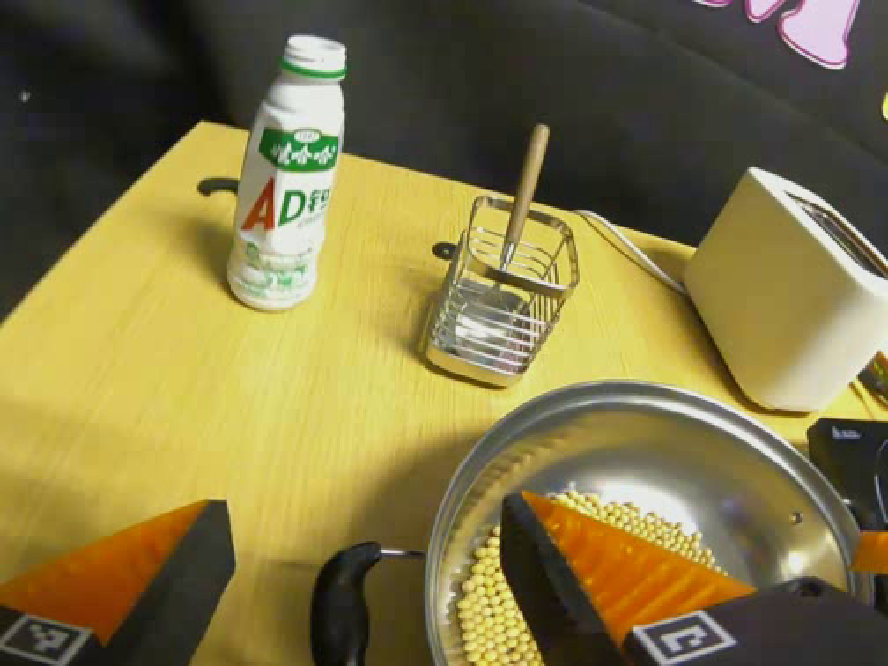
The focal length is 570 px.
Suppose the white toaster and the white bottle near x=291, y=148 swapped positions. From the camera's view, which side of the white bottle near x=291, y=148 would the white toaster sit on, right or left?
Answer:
Left.
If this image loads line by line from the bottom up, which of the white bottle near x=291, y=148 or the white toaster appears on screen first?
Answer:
The white toaster.
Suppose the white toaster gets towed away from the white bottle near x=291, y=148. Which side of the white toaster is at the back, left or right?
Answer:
Left.
